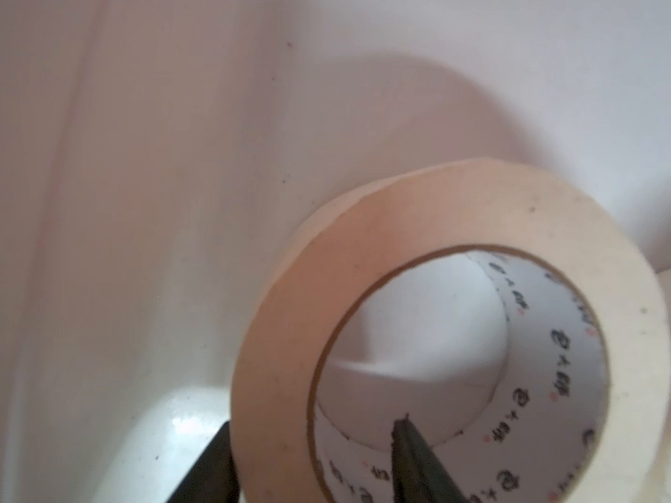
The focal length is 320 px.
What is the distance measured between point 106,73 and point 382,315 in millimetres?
111

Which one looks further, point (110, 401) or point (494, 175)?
point (110, 401)

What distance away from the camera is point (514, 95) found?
0.110 meters

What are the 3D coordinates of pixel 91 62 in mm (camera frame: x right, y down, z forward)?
(-70, -51, 86)

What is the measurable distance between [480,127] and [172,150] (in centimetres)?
9.9

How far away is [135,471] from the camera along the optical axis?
10.1cm

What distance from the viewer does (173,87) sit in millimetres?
90

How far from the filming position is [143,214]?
0.094 metres

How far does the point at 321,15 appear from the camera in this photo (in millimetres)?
97

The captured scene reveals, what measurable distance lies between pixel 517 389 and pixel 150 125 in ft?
0.480

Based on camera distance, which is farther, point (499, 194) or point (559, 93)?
point (559, 93)

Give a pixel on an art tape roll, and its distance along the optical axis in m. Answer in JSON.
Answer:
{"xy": [468, 201], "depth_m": 0.076}

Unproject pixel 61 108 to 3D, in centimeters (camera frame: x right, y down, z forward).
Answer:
(-7.9, -3.9, 8.6)

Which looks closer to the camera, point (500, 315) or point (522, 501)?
point (522, 501)

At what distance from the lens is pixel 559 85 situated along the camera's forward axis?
0.112 meters

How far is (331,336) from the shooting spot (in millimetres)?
73

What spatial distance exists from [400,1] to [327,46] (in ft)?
0.086

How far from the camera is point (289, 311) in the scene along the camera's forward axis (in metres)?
0.071
